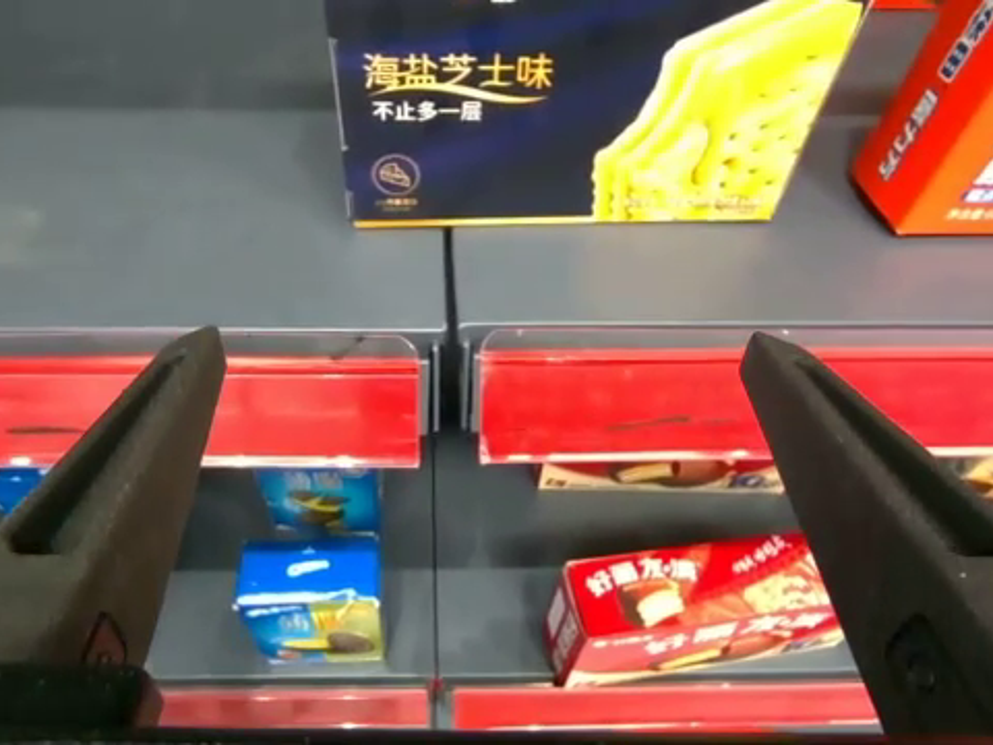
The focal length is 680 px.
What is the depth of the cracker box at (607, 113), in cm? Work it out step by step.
Real size ≈ 15.9 cm
Endpoints: (340, 113), (816, 113)
Apparent size = 816 − 340 = 476 px
Distance from the camera = focal length × real size ÷ apparent size = 680 × 15.9 ÷ 476 = 22.7 cm
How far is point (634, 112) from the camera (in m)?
0.224
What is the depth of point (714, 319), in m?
0.227
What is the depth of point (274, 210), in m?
0.261
